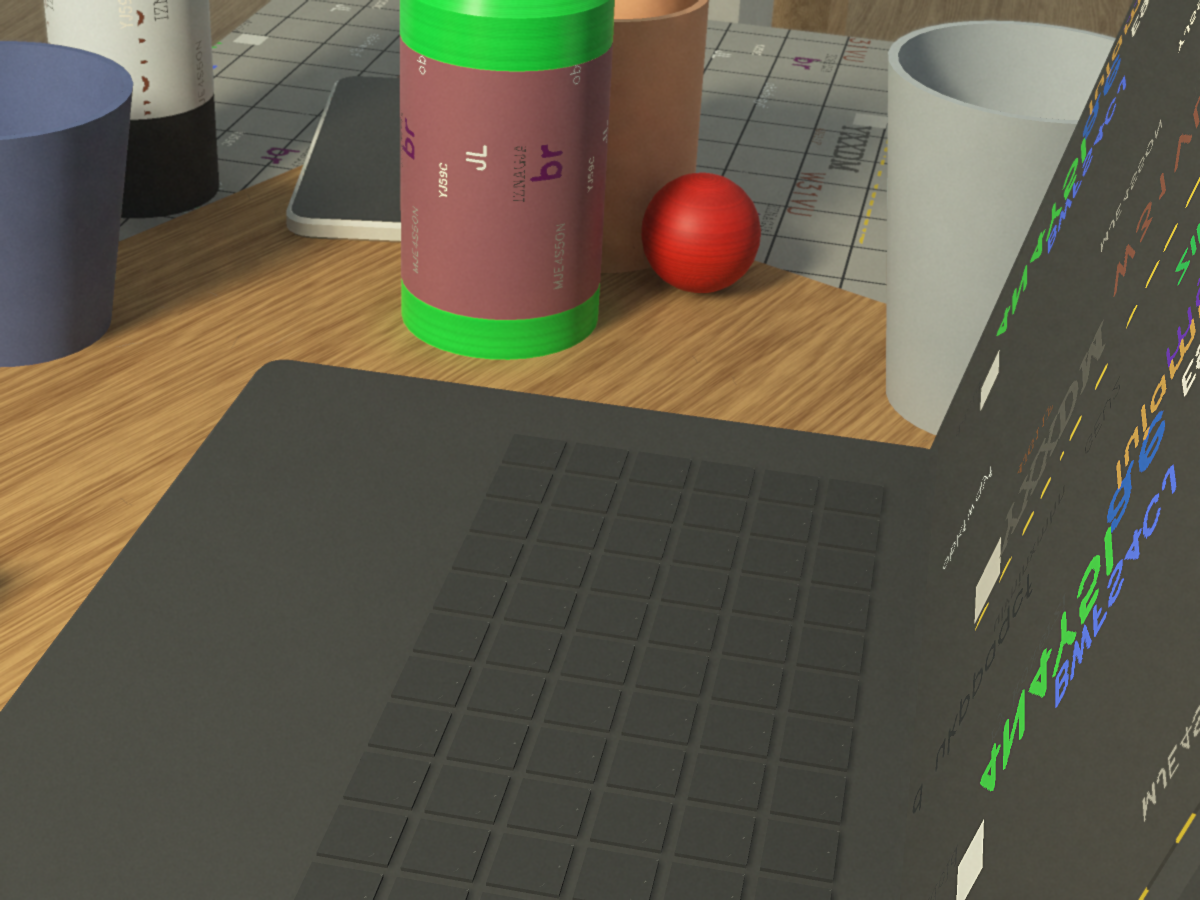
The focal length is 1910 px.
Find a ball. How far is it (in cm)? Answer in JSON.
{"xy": [701, 232], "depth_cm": 66.4}
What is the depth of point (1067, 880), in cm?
28.9
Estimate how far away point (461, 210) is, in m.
0.615
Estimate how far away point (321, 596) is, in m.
0.498
